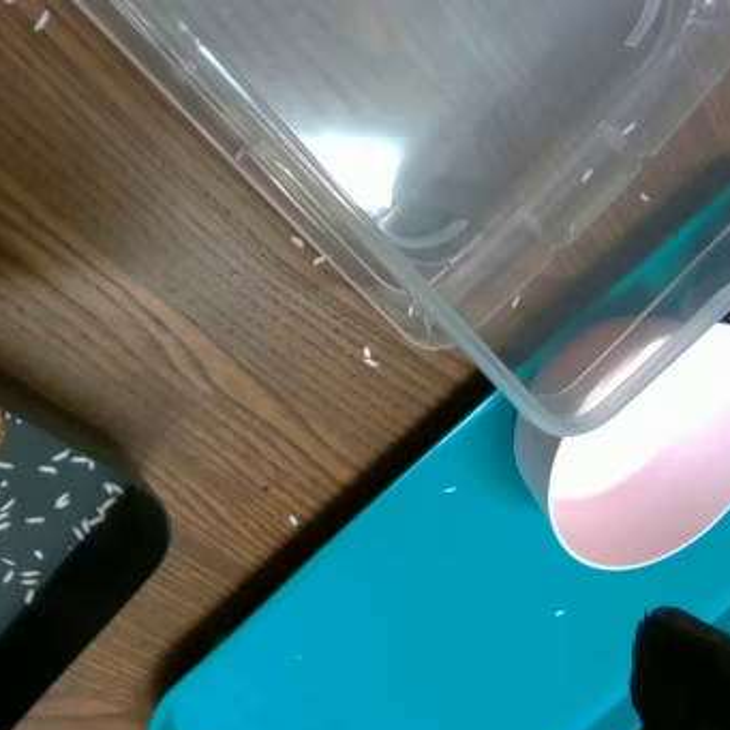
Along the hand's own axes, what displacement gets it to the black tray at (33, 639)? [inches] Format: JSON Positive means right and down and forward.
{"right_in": -4.2, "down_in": 5.4, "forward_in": 5.2}
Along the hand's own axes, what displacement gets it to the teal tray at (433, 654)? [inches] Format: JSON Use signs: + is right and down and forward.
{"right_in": 2.8, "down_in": 8.8, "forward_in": 8.0}
